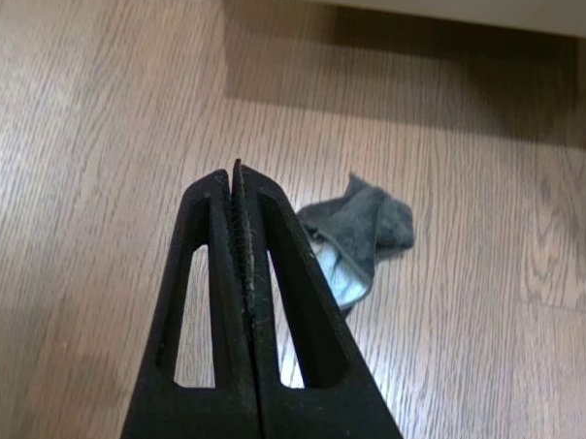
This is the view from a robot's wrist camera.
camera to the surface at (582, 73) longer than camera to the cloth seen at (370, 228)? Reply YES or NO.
YES
